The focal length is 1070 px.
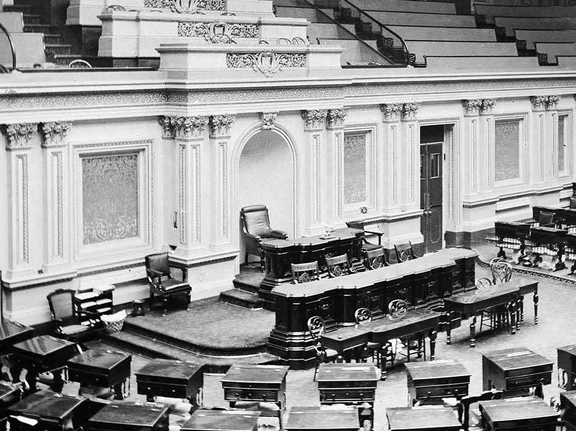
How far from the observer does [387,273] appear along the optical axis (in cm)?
1736

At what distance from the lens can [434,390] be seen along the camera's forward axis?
40.5ft

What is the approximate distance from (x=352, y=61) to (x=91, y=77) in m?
8.19

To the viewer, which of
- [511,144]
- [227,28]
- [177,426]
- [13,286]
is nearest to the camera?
[177,426]

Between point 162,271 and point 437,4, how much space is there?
1402 centimetres

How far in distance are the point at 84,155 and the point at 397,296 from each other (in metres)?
5.87

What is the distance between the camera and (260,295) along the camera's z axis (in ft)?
60.9

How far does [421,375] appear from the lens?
1245 centimetres

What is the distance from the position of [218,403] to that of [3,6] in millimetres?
9594

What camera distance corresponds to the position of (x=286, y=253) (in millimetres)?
18898

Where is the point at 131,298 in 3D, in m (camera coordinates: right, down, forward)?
(-2.74, 1.47, 19.33)

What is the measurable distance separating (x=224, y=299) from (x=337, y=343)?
469 centimetres

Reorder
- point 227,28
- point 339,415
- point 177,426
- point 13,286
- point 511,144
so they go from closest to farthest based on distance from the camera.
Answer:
point 339,415, point 177,426, point 13,286, point 227,28, point 511,144

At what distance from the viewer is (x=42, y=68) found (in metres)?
17.8

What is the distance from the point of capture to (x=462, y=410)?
1192 centimetres

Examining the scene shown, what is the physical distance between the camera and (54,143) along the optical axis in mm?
17950

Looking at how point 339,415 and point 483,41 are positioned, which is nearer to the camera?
point 339,415

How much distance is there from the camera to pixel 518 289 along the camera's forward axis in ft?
57.6

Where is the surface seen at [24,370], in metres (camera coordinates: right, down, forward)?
(-3.72, 2.21, 15.67)

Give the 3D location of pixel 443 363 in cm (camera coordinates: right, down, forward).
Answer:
(188, 179, 1280)

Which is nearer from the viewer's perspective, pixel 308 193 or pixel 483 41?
pixel 308 193

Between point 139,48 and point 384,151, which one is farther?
point 384,151

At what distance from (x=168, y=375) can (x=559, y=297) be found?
9577mm
